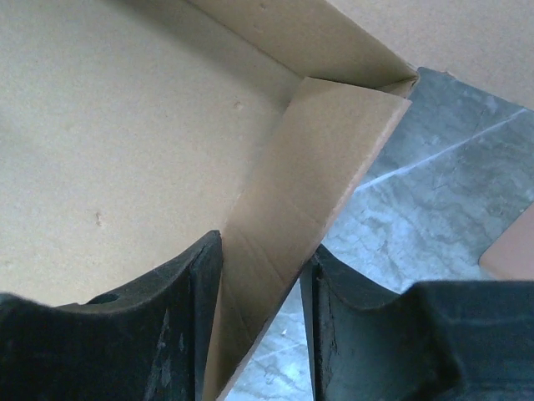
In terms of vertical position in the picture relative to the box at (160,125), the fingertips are further down.
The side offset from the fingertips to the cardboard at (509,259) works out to 12.9 cm to the right.
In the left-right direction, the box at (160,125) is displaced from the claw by 4.8 cm to the left.
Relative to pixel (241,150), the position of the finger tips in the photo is lower.
